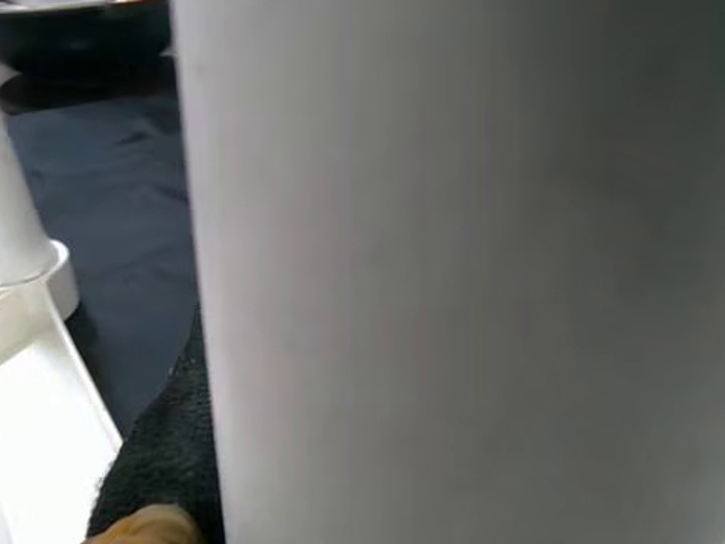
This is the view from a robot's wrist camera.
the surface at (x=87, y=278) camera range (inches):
14.1
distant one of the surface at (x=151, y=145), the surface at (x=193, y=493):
surface at (x=151, y=145)
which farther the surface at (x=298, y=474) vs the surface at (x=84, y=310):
surface at (x=84, y=310)
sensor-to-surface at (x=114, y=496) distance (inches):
2.5
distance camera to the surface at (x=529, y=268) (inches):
1.9
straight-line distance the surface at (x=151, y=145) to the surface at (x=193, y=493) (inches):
19.6
